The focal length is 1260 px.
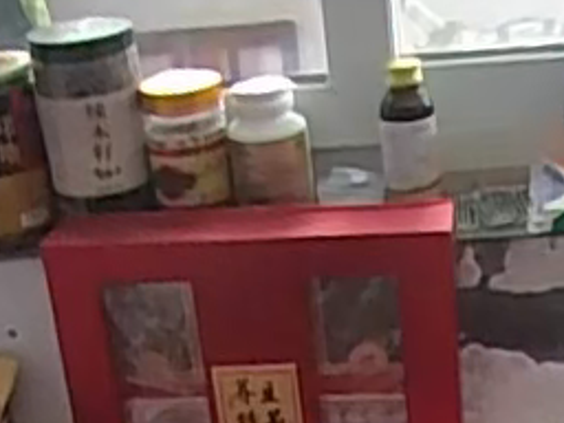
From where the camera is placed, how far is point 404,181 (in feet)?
3.461

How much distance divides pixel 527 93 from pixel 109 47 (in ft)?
1.262

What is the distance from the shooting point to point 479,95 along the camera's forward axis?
115.1cm

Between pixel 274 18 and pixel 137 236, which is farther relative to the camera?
pixel 274 18

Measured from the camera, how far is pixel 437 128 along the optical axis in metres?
1.049

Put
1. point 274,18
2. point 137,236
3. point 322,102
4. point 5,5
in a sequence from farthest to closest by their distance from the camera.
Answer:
1. point 274,18
2. point 5,5
3. point 322,102
4. point 137,236

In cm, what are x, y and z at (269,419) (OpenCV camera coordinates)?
(-1.0, 16.7, 100.4)

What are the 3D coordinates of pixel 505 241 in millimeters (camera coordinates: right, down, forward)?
(178, 24, 1003)

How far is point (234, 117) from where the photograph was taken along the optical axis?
1.051m

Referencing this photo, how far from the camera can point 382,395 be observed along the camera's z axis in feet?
3.343

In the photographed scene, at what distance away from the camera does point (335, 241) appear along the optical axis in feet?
3.129

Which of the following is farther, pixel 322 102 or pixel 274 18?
pixel 274 18

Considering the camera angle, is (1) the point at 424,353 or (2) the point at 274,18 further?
(2) the point at 274,18

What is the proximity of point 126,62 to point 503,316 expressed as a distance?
37.8 centimetres

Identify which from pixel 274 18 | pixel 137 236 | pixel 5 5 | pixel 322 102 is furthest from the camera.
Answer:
pixel 274 18

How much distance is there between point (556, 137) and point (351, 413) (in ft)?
0.997

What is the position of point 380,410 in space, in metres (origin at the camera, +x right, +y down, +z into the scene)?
(0.081, 0.164, 1.024)

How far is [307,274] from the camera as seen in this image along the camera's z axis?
97.1 cm

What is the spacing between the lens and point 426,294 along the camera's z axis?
39.00 inches

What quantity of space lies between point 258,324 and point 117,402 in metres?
0.140

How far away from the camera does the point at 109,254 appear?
3.198 ft

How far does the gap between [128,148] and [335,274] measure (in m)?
0.212

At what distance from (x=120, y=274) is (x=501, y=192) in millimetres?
342
